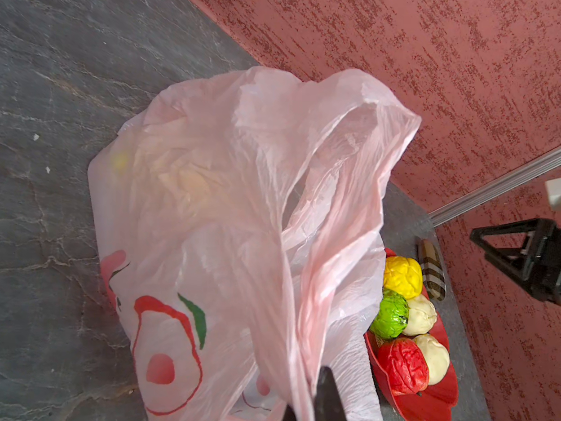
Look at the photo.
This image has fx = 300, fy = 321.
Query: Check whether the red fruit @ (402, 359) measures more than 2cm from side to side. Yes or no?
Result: Yes.
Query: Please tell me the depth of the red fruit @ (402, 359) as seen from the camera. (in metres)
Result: About 0.413m.
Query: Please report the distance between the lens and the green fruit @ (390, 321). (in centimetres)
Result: About 44.0cm.
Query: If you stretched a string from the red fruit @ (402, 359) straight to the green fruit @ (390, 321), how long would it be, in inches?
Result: About 1.9in.
